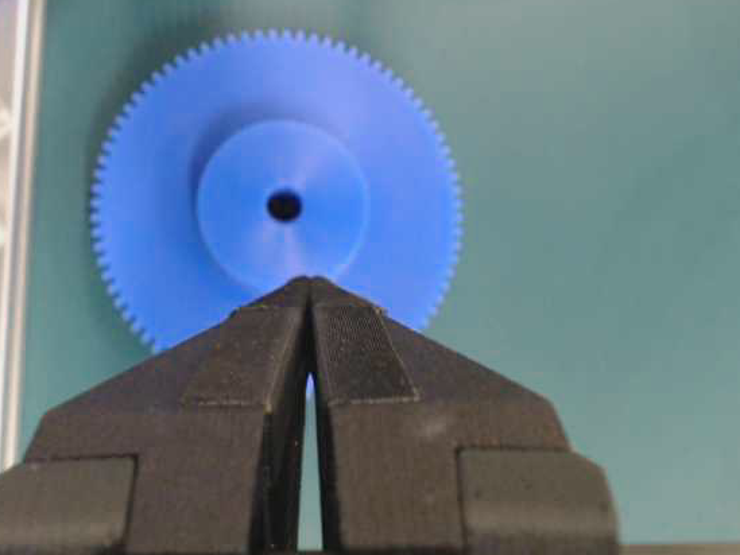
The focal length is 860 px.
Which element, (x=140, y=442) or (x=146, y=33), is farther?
(x=146, y=33)

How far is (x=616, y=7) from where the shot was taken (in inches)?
12.92

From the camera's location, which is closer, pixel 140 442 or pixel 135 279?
pixel 140 442

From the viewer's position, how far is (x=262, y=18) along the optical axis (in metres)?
0.30

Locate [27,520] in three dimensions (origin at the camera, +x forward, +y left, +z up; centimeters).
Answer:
(7.4, 3.0, -2.1)

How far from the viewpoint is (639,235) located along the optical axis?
0.32 metres

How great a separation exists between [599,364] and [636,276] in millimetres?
36

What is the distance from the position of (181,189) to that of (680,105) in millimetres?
190

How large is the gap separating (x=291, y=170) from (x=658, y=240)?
0.14 m

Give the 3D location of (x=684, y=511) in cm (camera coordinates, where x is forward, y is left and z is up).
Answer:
(31.3, -11.2, -8.4)

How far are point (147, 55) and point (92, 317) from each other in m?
0.09

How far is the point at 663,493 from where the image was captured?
31.2cm

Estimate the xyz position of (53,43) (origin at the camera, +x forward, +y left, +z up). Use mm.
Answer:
(288, 108, 80)

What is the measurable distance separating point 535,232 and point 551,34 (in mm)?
76

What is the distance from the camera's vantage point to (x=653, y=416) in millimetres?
314

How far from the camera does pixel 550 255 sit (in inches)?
12.32

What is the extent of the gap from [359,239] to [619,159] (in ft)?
0.36

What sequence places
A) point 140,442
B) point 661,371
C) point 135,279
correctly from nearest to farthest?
1. point 140,442
2. point 135,279
3. point 661,371

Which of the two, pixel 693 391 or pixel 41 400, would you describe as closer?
pixel 41 400

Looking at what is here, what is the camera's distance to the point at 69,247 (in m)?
0.28

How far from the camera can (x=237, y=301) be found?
276mm

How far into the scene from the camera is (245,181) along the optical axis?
27.2 centimetres

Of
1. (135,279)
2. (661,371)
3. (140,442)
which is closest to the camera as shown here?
(140,442)
